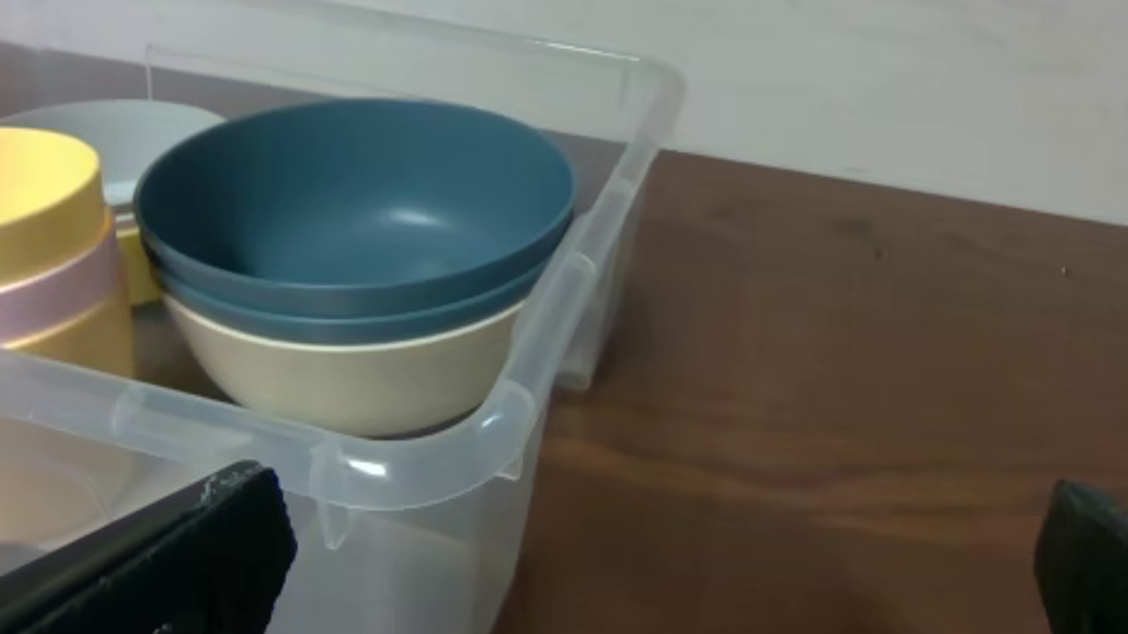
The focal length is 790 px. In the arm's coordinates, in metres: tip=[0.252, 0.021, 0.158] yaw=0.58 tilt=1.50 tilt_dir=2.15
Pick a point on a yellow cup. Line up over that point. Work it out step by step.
Yellow cup: pixel (15, 173)
Where the gripper would land: below the picture
Offset right in the picture ≈ -0.199 m
Offset up in the picture ≈ 0.157 m
Picture right, in the arm's axes = (cos(yaw), sin(yaw)) = (cos(0.58), sin(0.58)) = (0.836, 0.548)
Picture up, in the arm's axes = (-sin(yaw), cos(yaw)) = (-0.548, 0.836)
Move = offset right × picture right + offset up × picture up = -0.199 × (0.836, 0.548) + 0.157 × (-0.548, 0.836) = (-0.252, 0.022) m
Target = tip + move = (0.252, 0.021) + (-0.252, 0.022) = (0.000, 0.043) m
Distance to move = √((-0.252)² + 0.022²) = 0.253 m
Lined up already (within 0.02 m)? 0.253 ≥ 0.02, so no
